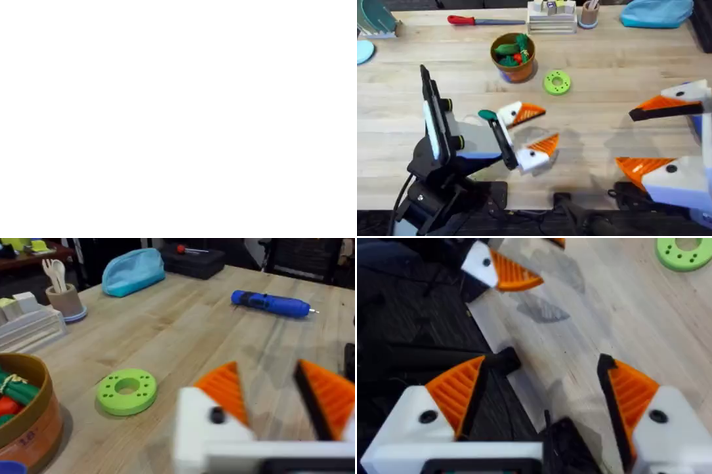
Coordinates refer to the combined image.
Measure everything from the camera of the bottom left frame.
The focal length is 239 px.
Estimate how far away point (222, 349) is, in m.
0.494
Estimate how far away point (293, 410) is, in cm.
37.4
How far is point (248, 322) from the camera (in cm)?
59.3
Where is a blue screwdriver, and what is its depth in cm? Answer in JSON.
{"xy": [270, 304], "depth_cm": 61.8}
